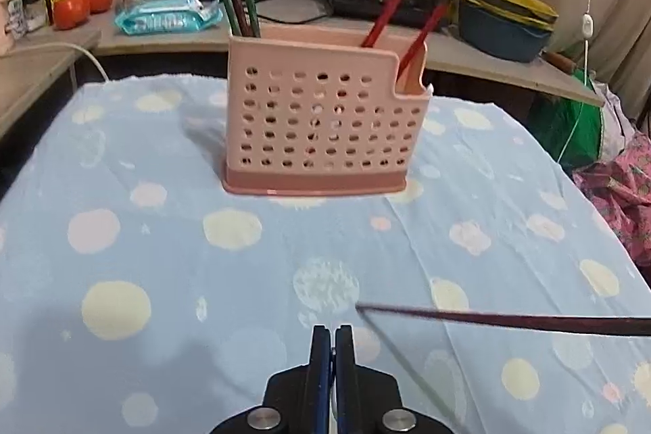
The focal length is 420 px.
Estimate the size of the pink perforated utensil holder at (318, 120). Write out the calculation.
Actual size ≈ 16.0 cm
Edges: (324, 195), (331, 27)
Size in the image = √((331 - 324)² + (195 - 27)²) = 168 px
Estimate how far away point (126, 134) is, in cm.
41.7
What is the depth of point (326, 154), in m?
0.37
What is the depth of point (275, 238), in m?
0.34
